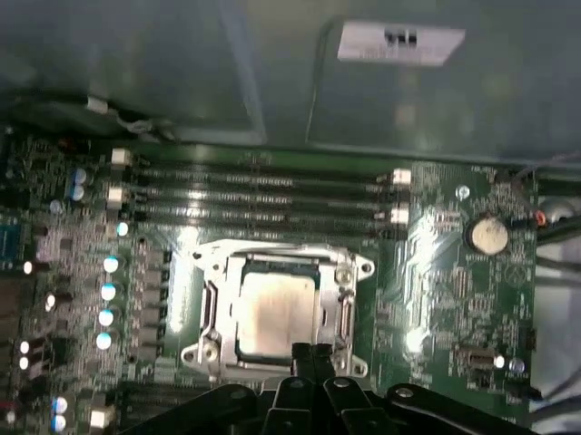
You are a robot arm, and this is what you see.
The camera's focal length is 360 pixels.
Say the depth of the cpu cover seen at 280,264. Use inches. 7.8 in.
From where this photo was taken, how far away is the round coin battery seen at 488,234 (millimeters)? Approximately 196 mm.
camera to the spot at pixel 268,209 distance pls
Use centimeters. It's about 20.1 cm away.
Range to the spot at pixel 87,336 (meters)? Roughly 0.198 m.
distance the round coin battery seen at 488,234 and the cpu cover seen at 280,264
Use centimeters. About 11.5 cm.
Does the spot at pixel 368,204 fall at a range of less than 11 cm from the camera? no
